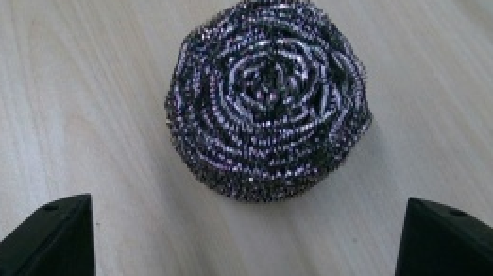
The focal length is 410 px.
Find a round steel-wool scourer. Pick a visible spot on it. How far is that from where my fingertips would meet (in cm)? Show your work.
Where the fingertips would meet: at (237, 210), depth ≈ 11.2 cm
Round steel-wool scourer: at (269, 97), depth ≈ 10.9 cm
Forward = object depth - fingertip depth = 10.9 - 11.2 = -0.3 cm
Right of the fingertips ≈ 0.8 cm
Down from the fingertips ≈ -3.0 cm
Total distance = √(forward² + right² + down²) = √((-0.3)² + 0.8² + (-3.0)²) = 3.1 cm
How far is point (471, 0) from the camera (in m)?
0.156
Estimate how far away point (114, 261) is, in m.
0.143
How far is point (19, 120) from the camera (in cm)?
15.4
